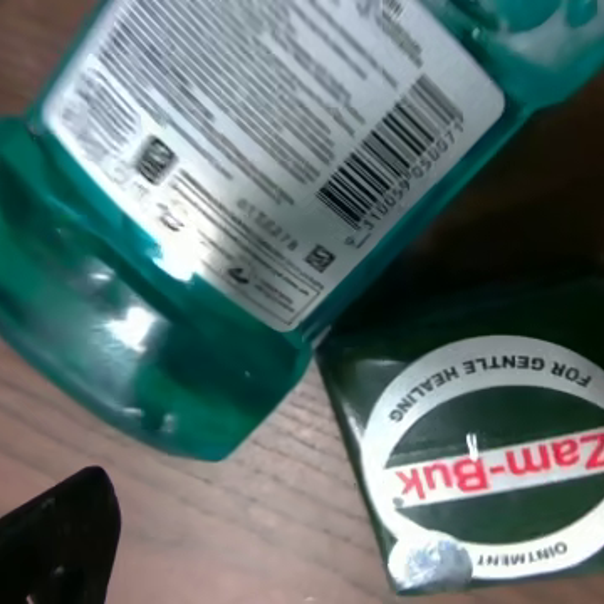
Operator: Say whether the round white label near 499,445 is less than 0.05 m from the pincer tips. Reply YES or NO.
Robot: YES
